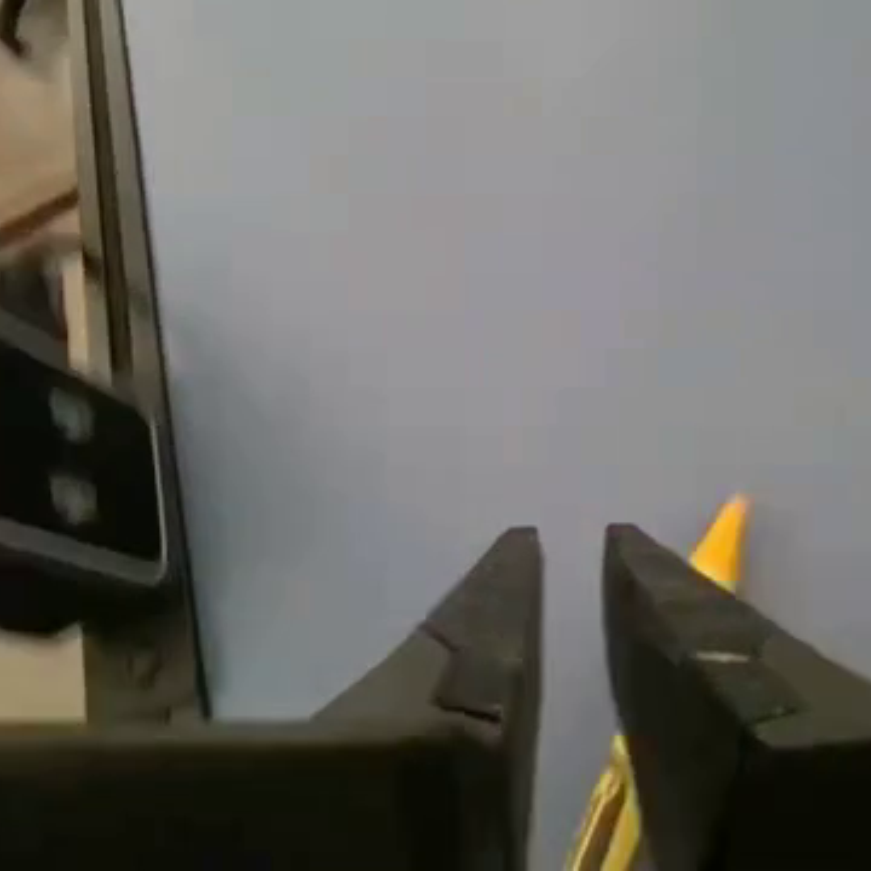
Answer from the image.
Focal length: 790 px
The side-to-side move that centers the gripper on the yellow crayon @ (719, 538) is 1.0in to the right.
The scene depth at the yellow crayon @ (719, 538) is 5.2in.
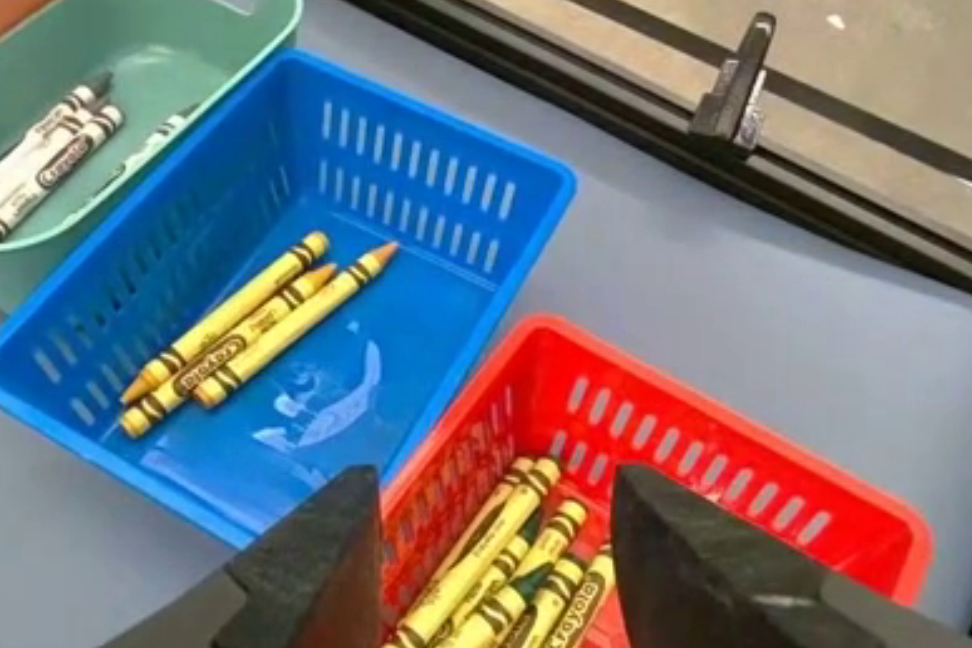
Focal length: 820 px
The side-to-side move that centers the gripper on the red basket @ (752, 488) is 3.0in to the right.
The scene depth at the red basket @ (752, 488) is 8.4in.
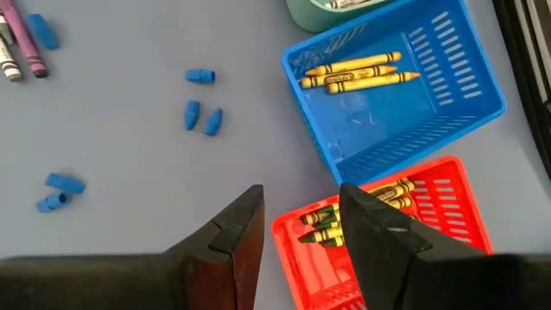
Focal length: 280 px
The side-to-side move that centers the gripper on the blue tray @ (405, 95) is 4.4in to the right.
The scene depth at the blue tray @ (405, 95) is 10.4in.
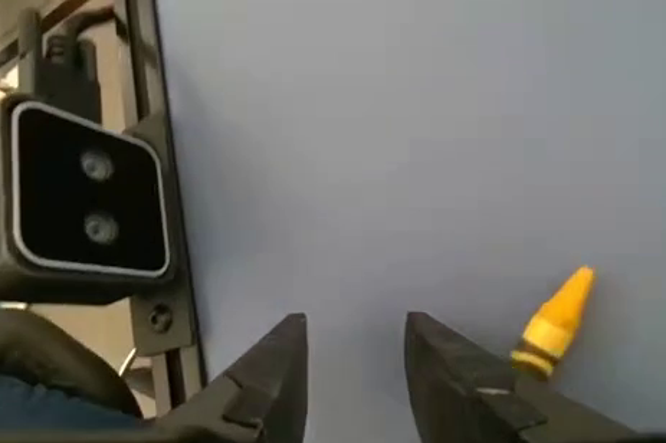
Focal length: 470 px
The side-to-side move that centers the gripper on the loose crayon @ (553, 324) is 1.5in to the right.
The scene depth at the loose crayon @ (553, 324) is 3.7in.
